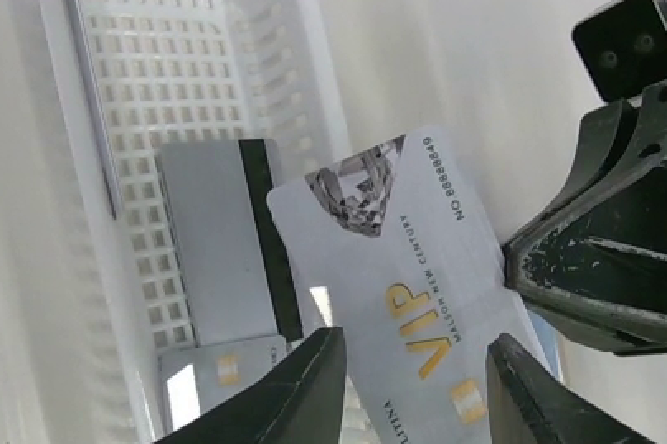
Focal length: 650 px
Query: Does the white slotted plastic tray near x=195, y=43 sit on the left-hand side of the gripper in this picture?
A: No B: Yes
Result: B
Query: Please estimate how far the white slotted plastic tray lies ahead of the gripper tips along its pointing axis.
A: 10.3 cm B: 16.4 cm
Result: B
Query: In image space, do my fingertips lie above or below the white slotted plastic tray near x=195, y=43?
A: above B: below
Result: B
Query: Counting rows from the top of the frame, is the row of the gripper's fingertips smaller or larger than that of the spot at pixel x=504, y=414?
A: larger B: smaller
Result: B
